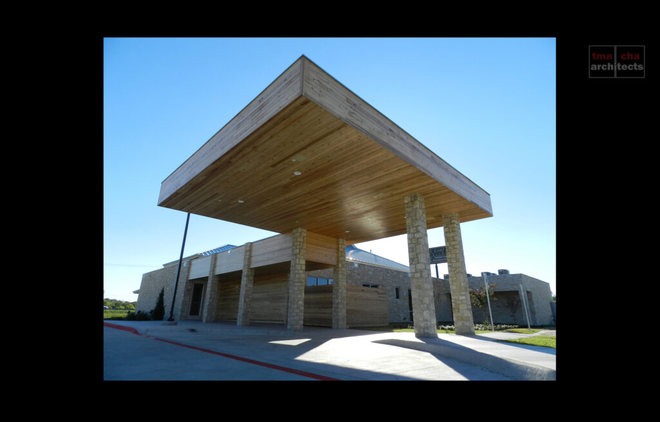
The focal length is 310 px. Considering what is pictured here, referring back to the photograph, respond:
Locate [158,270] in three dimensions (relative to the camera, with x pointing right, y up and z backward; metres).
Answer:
(-16.33, -5.72, -29.19)

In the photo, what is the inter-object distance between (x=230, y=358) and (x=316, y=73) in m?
6.31

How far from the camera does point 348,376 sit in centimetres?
461

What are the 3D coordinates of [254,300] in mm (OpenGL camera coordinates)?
(-5558, -6632, -22641)

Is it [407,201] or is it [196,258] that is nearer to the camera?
[407,201]

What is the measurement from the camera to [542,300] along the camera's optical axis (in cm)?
2625

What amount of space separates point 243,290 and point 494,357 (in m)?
15.1

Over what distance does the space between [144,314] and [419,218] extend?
82.0 feet

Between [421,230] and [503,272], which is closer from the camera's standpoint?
[421,230]

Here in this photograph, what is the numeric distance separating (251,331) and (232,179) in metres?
7.02

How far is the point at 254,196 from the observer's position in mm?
11867

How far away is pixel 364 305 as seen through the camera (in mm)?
19297

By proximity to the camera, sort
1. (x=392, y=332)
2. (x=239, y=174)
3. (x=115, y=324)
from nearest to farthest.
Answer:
(x=239, y=174), (x=392, y=332), (x=115, y=324)

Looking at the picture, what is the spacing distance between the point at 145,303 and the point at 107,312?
12.3 metres

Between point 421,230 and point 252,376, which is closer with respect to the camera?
point 252,376

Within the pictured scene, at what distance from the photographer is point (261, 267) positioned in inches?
727

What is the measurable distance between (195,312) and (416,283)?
2161cm

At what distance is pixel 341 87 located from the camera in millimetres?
7383

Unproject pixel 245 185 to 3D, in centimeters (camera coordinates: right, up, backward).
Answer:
(-300, 91, -1082)

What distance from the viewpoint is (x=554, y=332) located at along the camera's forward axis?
1512 centimetres

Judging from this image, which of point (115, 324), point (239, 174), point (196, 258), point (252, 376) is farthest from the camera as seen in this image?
point (196, 258)

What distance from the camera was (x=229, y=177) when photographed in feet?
33.5

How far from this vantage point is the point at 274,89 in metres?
7.34
